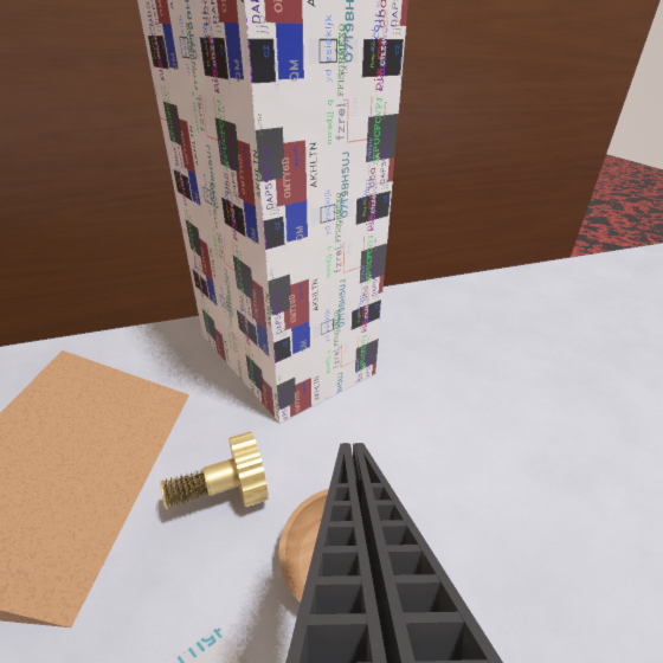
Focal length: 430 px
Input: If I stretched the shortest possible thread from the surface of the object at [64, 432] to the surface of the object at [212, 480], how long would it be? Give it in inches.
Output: 1.0 inches
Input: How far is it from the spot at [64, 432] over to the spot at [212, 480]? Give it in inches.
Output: 4.0 inches
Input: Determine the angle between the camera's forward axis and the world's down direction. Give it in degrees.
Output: 55°
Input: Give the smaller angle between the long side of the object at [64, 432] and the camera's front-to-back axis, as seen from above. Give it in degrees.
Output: 4°
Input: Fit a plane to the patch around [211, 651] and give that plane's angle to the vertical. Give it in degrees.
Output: 66°
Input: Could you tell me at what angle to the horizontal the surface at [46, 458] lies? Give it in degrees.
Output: 23°
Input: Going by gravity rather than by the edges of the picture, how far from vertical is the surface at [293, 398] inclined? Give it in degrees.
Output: 0°
